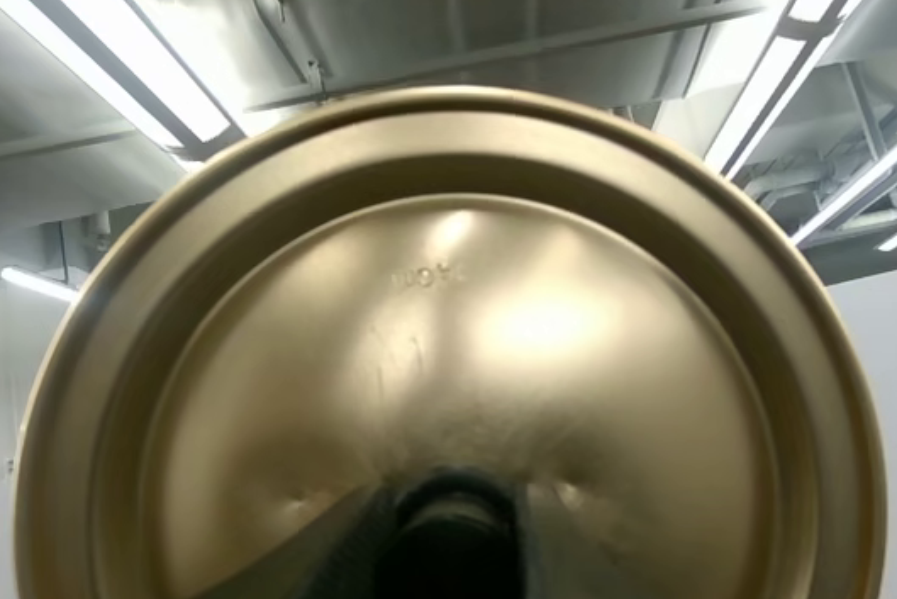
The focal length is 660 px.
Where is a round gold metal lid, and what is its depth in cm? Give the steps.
Pixel: (367, 338)
Edge pixels: (50, 357), (871, 411)
Size in the image = √((871 − 50)² + (411 − 357)²) = 823 px
True size ≈ 17.4 cm
Distance = focal length × true size / size in the image = 660 × 17.4 / 823 = 14.0 cm
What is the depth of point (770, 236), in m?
0.144
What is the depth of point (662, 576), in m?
0.144
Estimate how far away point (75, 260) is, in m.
3.032
